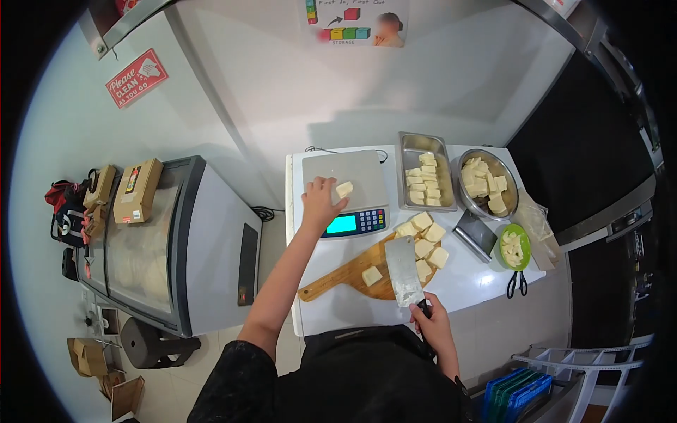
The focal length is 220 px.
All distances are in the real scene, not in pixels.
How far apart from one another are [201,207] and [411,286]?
75.6cm

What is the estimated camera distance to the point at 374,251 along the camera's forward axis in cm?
56.1

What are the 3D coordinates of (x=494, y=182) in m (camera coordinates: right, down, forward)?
(0.504, -0.136, 0.569)

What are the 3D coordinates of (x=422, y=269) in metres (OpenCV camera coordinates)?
(0.204, 0.113, 0.506)

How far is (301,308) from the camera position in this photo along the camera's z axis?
51.8cm

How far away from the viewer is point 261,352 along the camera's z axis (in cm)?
23.6

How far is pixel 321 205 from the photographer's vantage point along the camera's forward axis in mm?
446

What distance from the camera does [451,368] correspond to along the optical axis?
282 mm

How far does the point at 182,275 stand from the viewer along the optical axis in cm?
57.3

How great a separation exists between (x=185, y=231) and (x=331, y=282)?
0.530 meters

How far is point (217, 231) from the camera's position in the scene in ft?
2.653

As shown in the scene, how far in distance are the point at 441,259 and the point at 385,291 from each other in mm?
164

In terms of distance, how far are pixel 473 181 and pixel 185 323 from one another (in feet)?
3.478

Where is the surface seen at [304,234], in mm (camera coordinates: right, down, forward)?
(-69, 20, 405)

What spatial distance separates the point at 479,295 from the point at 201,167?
41.66 inches

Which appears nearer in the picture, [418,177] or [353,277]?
[353,277]

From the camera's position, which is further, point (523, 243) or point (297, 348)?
point (523, 243)

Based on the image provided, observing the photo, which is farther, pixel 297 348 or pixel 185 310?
pixel 185 310

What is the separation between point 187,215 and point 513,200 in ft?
3.578

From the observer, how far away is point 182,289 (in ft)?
1.850

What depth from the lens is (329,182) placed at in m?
0.486
